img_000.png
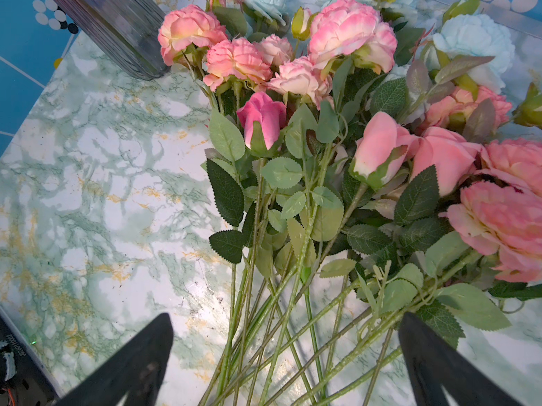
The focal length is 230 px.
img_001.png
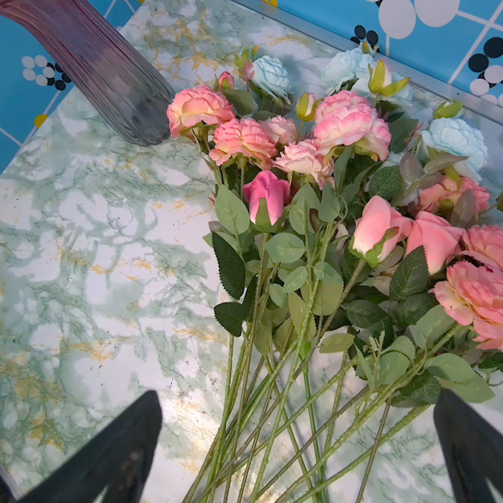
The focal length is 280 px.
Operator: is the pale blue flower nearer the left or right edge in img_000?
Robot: right
